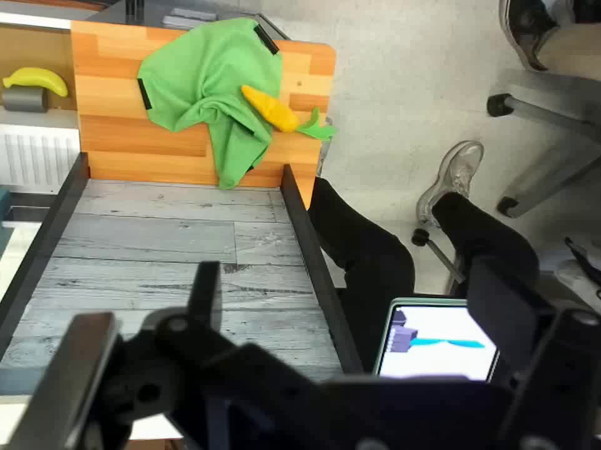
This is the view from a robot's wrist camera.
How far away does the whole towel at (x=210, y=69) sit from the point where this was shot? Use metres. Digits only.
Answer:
0.642
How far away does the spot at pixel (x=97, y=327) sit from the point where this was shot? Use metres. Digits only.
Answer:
0.109
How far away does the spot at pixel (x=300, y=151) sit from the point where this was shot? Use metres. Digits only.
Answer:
0.759
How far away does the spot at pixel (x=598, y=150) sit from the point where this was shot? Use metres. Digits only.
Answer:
1.324
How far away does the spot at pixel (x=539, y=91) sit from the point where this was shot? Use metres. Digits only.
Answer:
1.354
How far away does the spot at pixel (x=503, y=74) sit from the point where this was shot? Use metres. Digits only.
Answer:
1.312
